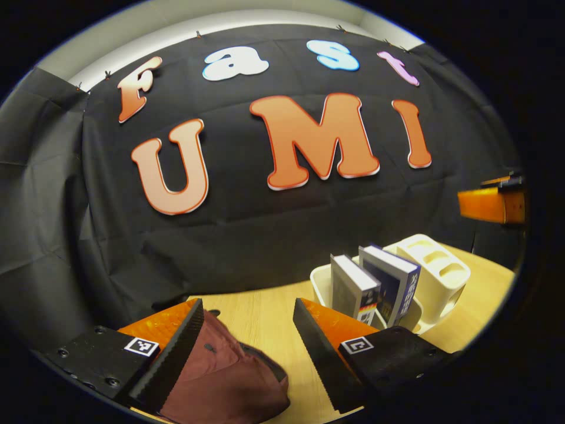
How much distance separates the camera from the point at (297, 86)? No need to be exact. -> Approximately 47 cm.
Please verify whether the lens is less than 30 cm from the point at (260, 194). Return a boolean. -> false
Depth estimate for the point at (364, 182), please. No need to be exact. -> Roughly 57 cm from the viewpoint.
